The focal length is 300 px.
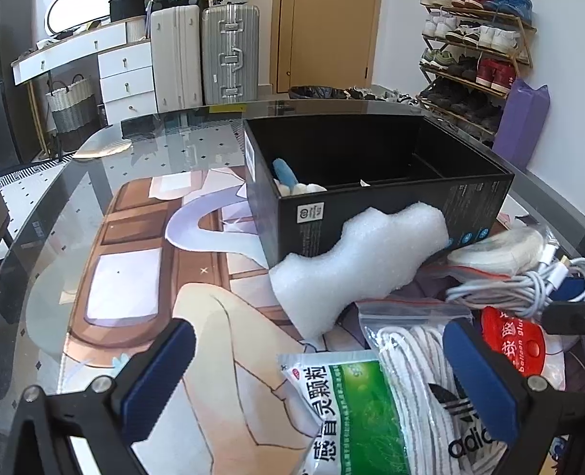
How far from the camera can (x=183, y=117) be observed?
0.477m

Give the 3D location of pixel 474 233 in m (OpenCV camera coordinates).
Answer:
(0.133, -0.003, 0.189)

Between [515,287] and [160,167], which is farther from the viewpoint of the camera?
[160,167]

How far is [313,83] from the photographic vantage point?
2.286 m

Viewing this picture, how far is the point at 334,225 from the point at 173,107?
184.6 centimetres

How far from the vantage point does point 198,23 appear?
1.320 m

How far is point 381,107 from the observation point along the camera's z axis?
0.572 m

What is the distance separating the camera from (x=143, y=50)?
1.324m

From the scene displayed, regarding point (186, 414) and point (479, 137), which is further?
point (479, 137)

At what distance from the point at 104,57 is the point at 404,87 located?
217.9cm

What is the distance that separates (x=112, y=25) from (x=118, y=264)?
1.801 metres

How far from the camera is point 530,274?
0.137 metres

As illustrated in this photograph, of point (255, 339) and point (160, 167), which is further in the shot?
point (160, 167)

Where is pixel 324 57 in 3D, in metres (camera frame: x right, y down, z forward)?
(0.235, -1.511, 2.146)

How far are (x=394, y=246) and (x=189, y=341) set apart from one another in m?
0.100

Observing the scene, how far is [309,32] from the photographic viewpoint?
77.07 inches

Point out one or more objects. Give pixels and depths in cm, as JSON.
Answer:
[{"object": "open black box", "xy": [370, 202], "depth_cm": 14.7}, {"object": "shoe rack", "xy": [475, 44], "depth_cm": 103.9}, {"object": "green medicine packet", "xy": [350, 424], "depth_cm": 10.6}, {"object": "red packet", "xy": [520, 338], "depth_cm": 12.2}, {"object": "printed mat", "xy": [139, 279], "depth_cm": 18.6}]

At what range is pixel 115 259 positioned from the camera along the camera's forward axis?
19.9 cm
